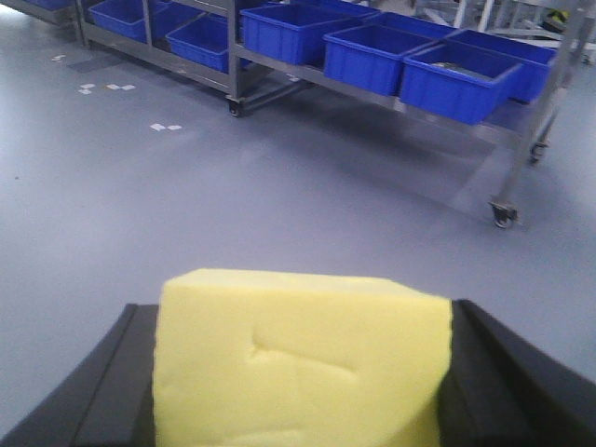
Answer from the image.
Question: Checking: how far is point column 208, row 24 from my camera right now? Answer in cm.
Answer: 271.5 cm

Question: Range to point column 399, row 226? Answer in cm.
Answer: 180.5 cm

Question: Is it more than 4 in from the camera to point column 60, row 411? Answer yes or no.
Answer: No

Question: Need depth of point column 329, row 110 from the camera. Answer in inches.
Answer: 103.6 in

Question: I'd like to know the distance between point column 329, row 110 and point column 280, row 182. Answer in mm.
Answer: 824 mm

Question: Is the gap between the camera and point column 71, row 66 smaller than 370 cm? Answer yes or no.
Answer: Yes

